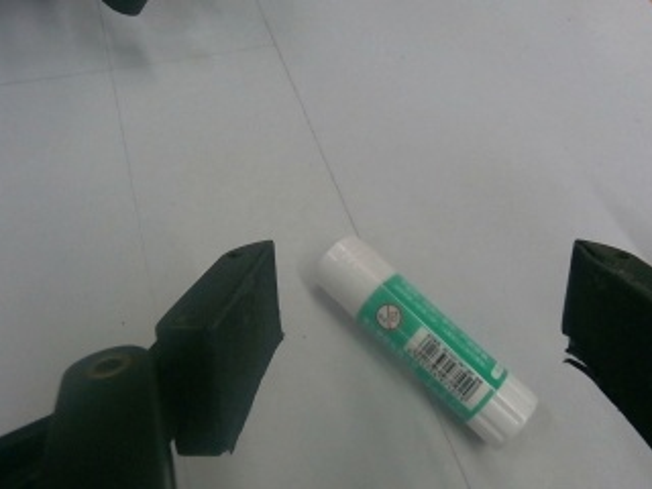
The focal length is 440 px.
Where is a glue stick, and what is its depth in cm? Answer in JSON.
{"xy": [424, 339], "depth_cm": 16.2}
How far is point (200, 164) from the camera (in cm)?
21.6
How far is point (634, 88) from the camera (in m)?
0.293
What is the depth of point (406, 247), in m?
0.208
